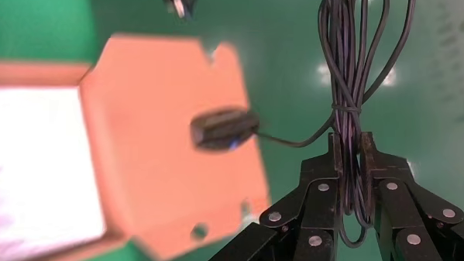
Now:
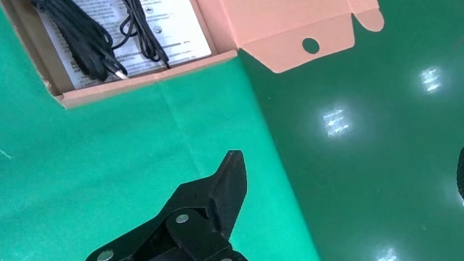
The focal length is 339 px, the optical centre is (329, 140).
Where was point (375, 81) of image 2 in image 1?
hidden
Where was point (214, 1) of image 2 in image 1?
[116, 196]
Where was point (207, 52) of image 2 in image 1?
[100, 235]
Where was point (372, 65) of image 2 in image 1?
hidden
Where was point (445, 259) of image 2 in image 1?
out of view
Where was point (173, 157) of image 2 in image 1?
out of view
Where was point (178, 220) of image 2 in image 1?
on the gripper
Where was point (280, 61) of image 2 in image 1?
[169, 248]
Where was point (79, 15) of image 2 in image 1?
out of view
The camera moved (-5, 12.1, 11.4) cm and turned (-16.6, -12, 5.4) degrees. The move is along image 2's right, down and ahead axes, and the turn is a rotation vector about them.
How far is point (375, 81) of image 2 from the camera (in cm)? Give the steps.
Same point in image 1: hidden, so can't triangulate
Depth ≈ 60.1 cm
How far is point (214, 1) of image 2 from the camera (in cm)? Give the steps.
Same point in image 1: (116, 196)
Lens distortion: small
Corrected for the turn = (116, 196) rotated by (16.6, 12, -5.4) degrees = (208, 111)
Parallax in y = 111 - 1 = 110 px
Pixels from centre = 111 - 140 = -29 px
Depth = (focal length * move down - pixels from centre * move ahead) / parallax = (339 * 12.1 - (-29) * 11.4) / 110 = (4101.9 - (-330.6)) / 110 = 4432.5 / 110 = 40.3 cm
